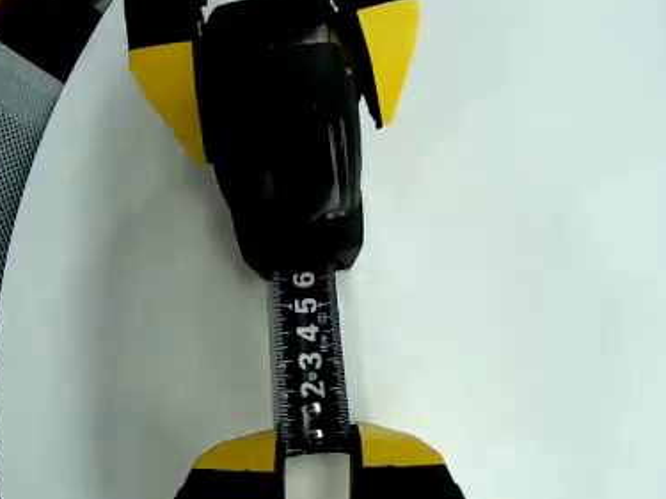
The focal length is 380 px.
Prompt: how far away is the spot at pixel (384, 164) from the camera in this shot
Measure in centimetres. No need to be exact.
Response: 17 cm.

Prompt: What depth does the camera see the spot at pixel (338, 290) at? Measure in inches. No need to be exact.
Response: 6 in.

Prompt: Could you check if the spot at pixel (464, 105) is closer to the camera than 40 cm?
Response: Yep.

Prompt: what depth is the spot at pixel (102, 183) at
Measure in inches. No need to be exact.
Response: 7 in.

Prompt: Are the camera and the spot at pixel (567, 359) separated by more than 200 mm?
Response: Nope.

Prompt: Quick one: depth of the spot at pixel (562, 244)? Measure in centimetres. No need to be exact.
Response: 15 cm.

